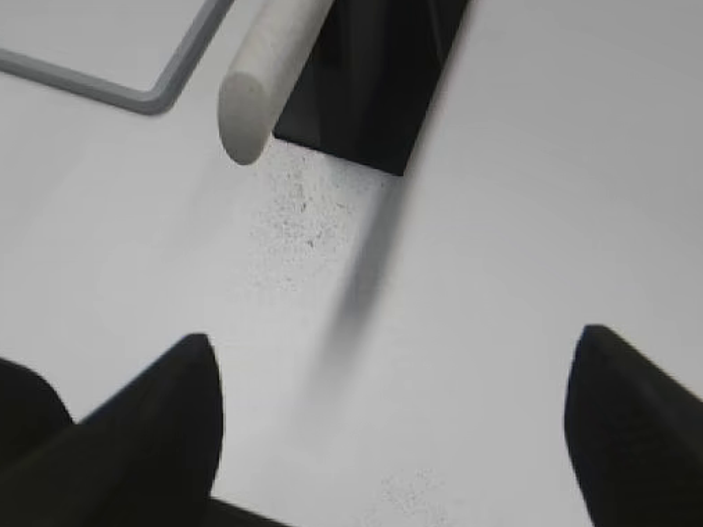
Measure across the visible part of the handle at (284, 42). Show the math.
Real size: about 2.2 cm
Opposite edges: (252, 26), (308, 54)
Apparent size = sqrt((308 - 252)^2 + (54 - 26)^2) = 63 px
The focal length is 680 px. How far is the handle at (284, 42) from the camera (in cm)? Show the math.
Distance = focal length * real size / apparent size = 680 * 2.2 / 63 = 23.7 cm
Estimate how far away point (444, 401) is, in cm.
32.6
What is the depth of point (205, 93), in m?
0.396
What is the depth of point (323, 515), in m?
0.302
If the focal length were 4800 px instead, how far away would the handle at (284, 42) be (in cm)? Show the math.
Distance = focal length * real size / apparent size = 4800 * 2.2 / 63 = 167.6 cm
